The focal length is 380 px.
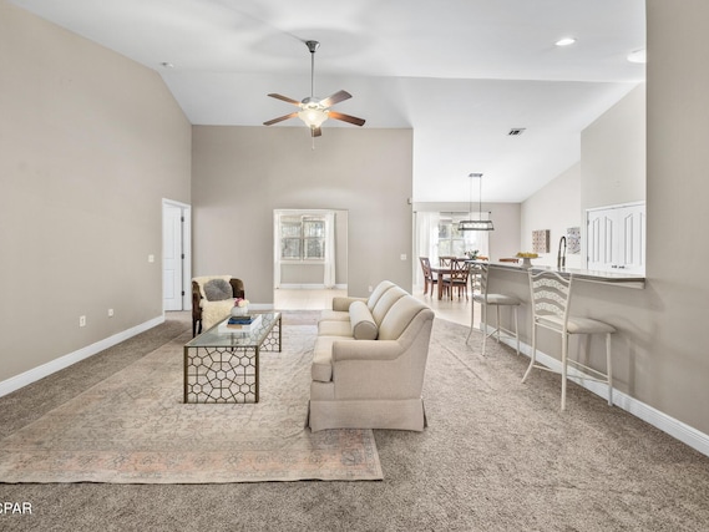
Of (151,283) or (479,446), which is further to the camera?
(151,283)

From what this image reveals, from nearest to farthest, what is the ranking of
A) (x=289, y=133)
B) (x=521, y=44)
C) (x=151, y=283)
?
(x=521, y=44) < (x=151, y=283) < (x=289, y=133)

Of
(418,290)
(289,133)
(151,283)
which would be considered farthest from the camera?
(418,290)

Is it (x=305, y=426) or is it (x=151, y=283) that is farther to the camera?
(x=151, y=283)

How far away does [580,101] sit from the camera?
623cm

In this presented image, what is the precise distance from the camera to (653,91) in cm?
272

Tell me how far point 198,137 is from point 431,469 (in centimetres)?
680

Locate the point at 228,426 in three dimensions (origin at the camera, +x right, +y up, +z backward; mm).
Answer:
(-847, -1078, -2514)

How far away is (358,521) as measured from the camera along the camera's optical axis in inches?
66.1

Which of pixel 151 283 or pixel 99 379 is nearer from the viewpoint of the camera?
pixel 99 379

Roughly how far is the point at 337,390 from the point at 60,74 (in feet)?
13.3

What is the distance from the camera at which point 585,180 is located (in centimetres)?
715

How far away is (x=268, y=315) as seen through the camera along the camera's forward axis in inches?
170

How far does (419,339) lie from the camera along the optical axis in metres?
2.49

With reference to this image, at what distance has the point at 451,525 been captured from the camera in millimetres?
1673

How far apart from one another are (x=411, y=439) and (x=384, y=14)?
3465 millimetres

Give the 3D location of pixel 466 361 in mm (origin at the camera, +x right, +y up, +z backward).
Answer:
(1188, -1021, -4080)

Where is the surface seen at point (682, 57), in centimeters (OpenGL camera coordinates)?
(209, 133, -249)

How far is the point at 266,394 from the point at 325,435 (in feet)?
2.78

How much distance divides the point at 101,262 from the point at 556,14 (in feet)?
17.2

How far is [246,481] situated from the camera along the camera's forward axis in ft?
6.33

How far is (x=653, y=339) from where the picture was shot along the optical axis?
2693 millimetres

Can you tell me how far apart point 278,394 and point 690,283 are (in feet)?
9.62
